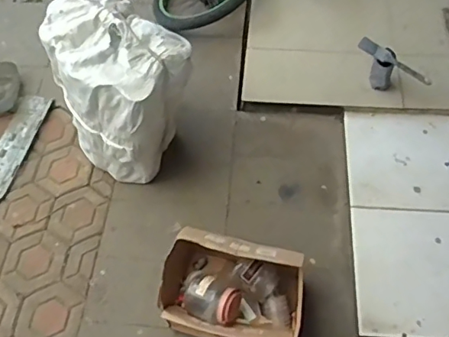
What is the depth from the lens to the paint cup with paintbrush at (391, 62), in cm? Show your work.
Edges: (367, 37), (427, 85)
Physical size across the line of sight ≈ 29.1 cm
Apparent size = √((427 − 367)² + (85 − 37)²) = 77 px
Focal length ≈ 490 px
Distance from the camera = focal length × physical size / apparent size = 490 × 29.1 / 77 = 185.2 cm
